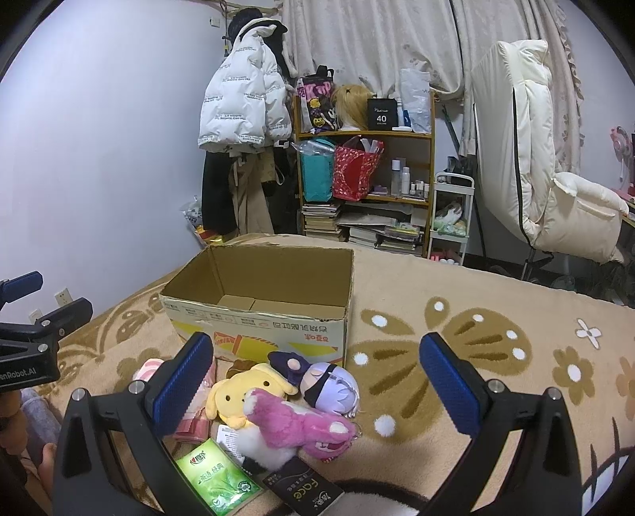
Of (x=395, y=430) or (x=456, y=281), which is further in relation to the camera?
(x=456, y=281)

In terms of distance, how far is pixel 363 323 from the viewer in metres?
0.376

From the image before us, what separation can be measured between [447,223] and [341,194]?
53.6cm

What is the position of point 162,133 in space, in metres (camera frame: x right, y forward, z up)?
(-0.834, 0.994, 0.702)

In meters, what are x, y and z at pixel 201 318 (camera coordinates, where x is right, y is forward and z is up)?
(-0.140, 0.270, -0.066)

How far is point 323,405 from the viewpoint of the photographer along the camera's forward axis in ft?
0.723

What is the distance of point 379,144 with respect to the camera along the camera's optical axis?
3.228 ft

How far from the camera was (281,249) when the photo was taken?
1.213ft

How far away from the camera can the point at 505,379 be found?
0.233 metres

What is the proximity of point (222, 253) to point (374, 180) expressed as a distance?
106.0 cm

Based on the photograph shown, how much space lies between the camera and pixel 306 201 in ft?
4.107

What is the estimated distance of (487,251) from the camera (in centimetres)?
120.6

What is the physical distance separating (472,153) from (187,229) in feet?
5.248

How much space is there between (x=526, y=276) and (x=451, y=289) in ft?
2.529

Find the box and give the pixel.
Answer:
(262,310)

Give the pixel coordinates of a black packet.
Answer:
(304,490)

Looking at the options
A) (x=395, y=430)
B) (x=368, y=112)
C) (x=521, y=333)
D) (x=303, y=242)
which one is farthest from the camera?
(x=368, y=112)

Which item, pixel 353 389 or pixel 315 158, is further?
pixel 315 158

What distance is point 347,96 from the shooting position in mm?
991
